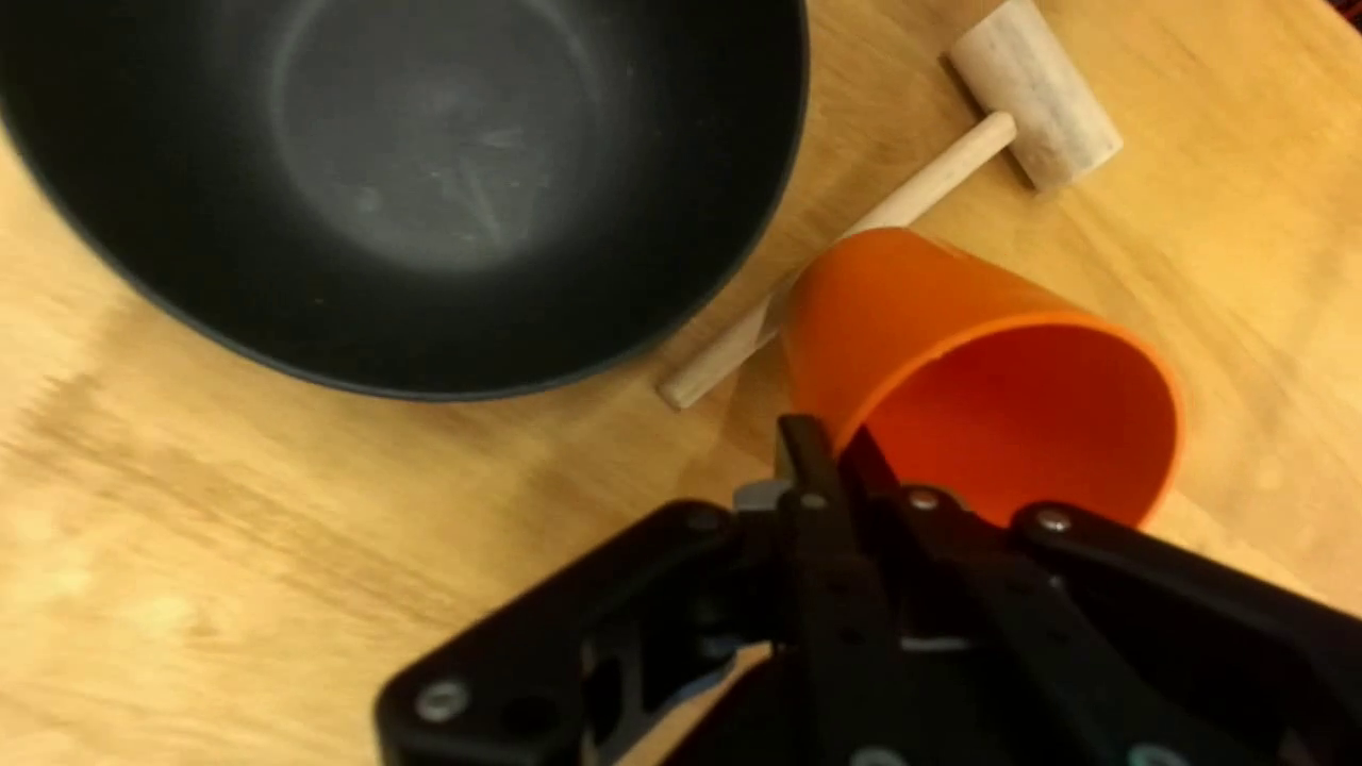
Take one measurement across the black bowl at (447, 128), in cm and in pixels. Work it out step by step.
Real span: about 15.7 cm
Edges: (51, 201), (779, 201)
Span in the image = 779 - 51 = 728 px
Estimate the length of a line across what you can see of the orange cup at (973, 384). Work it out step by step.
Real span: about 10.5 cm
Edges: (789, 299), (1173, 476)
Span in the image = sqrt((1173 - 789)^2 + (476 - 299)^2) = 423 px
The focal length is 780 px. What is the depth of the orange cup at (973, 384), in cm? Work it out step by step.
Distance from the camera = focal length * real span / span in the image = 780 * 10.5 / 423 = 19.4 cm
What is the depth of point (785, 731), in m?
0.08
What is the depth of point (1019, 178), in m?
0.29
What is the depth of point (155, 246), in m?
0.17
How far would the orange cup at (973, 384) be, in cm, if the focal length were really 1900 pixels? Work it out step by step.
Distance from the camera = focal length * real span / span in the image = 1900 * 10.5 / 423 = 47.2 cm
